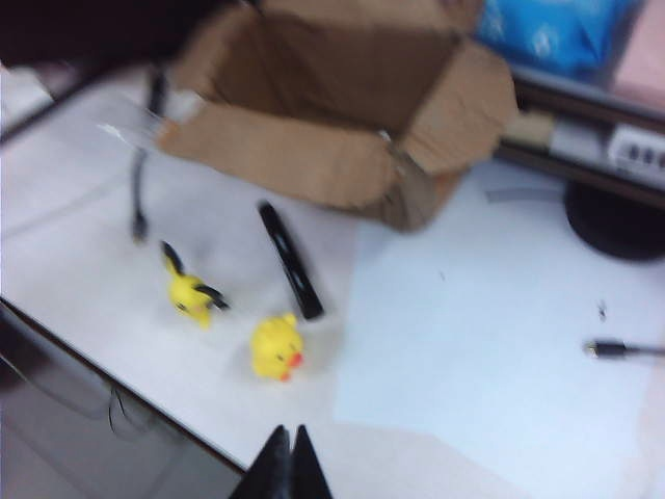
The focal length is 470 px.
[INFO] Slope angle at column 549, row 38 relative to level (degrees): 73°
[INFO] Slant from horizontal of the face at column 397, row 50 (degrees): 82°
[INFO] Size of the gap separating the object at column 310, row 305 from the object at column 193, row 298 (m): 0.055 metres
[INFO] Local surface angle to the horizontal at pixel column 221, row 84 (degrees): 83°
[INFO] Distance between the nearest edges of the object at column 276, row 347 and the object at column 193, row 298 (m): 0.042 metres
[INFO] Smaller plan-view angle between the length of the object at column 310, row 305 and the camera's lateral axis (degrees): 68°
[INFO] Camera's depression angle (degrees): 52°
